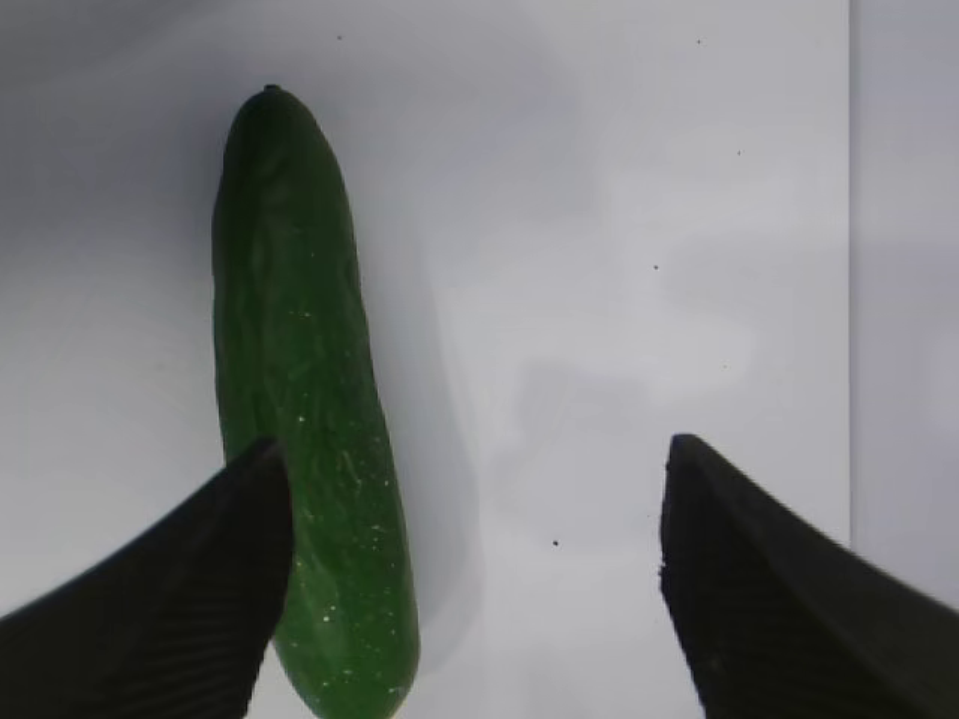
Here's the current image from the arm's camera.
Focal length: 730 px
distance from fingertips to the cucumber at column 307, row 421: 6.0cm
